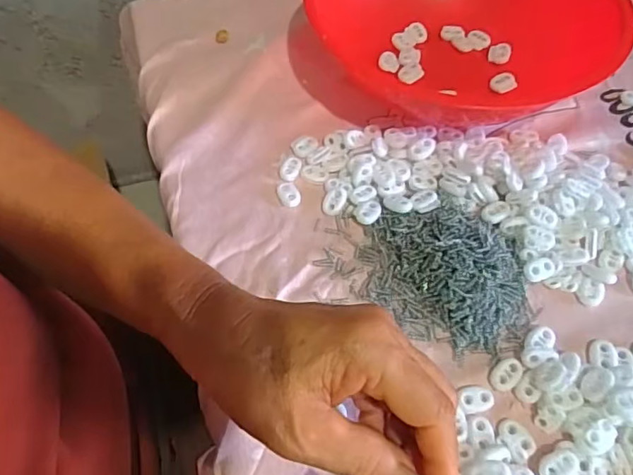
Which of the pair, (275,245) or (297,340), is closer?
(297,340)

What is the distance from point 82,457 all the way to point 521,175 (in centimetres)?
33.8

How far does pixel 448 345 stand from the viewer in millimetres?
338

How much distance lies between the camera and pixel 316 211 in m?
0.393

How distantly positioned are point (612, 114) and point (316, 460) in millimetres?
395

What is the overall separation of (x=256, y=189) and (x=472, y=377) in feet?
0.673

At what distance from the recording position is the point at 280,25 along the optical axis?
504 millimetres

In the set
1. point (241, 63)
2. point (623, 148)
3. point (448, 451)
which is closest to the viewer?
point (448, 451)

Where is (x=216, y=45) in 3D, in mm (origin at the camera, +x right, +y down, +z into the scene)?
(-94, -181, 496)

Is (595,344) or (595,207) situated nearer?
(595,344)

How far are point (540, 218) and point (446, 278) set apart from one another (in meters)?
0.087

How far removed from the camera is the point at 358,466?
223 millimetres

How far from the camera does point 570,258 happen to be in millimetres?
362

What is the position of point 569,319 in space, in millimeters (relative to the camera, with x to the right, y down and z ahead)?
(169, 54, 351)

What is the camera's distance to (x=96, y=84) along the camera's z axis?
88.2 cm

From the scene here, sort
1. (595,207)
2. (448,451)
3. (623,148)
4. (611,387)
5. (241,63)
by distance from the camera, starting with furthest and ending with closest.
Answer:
(241,63) → (623,148) → (595,207) → (611,387) → (448,451)

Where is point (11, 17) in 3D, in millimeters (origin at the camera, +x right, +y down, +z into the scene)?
(-439, -317, 757)

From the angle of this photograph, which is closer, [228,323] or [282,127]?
[228,323]

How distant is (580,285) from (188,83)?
1.165 feet

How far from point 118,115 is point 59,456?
78.3 cm

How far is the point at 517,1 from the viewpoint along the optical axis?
460mm

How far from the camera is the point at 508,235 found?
37.7 cm

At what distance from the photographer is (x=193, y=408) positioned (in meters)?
0.433
